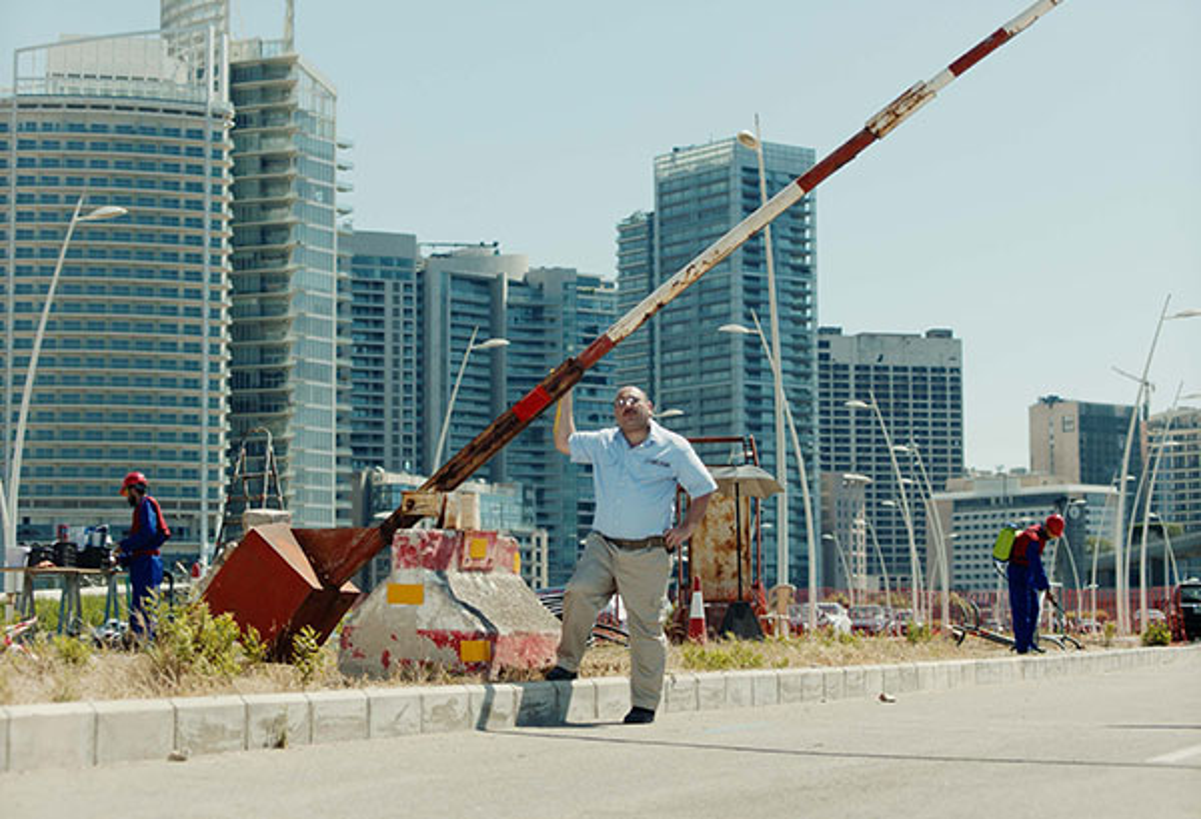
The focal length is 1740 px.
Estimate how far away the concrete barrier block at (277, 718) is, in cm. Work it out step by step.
Opposite edges: (245, 721), (310, 721)
Physical size ≈ 30.3 cm
Size in the image = 310 − 245 = 65 px
Depth = focal length × physical size ÷ size in the image = 1740 × 30.3 ÷ 65 = 811.1 cm
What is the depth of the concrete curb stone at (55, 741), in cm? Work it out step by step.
Opposite edges: (6, 737), (94, 737)
Physical size ≈ 35.4 cm
Size in the image = 94 − 6 = 88 px
Depth = focal length × physical size ÷ size in the image = 1740 × 35.4 ÷ 88 = 700.0 cm
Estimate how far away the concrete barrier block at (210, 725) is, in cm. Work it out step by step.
Opposite edges: (175, 726), (246, 726)
Physical size ≈ 31.7 cm
Size in the image = 246 − 175 = 71 px
Depth = focal length × physical size ÷ size in the image = 1740 × 31.7 ÷ 71 = 776.9 cm
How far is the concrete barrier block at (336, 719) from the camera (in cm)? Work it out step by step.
Opposite edges: (312, 716), (368, 716)
Physical size ≈ 27.2 cm
Size in the image = 368 − 312 = 56 px
Depth = focal length × physical size ÷ size in the image = 1740 × 27.2 ÷ 56 = 845.1 cm
